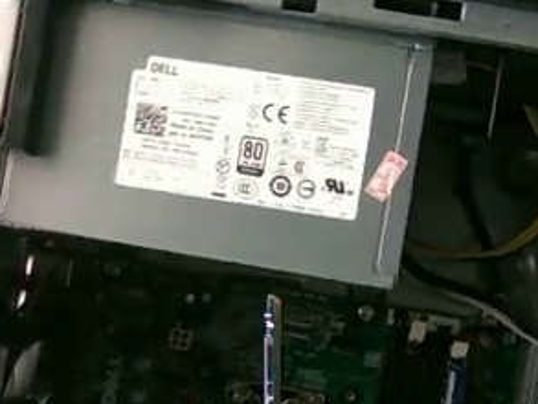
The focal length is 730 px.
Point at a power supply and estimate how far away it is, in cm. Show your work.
Pixel: (212, 140)
Opposite edges: (27, 101), (411, 165)
Apparent size = sqrt((411 - 27)**2 + (165 - 101)**2) = 389 px
True size ~ 12.4 cm
Depth = focal length * true size / apparent size = 730 * 12.4 / 389 = 23.3 cm
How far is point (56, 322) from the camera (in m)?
0.327
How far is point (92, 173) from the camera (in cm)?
23.4
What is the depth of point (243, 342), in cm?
37.3
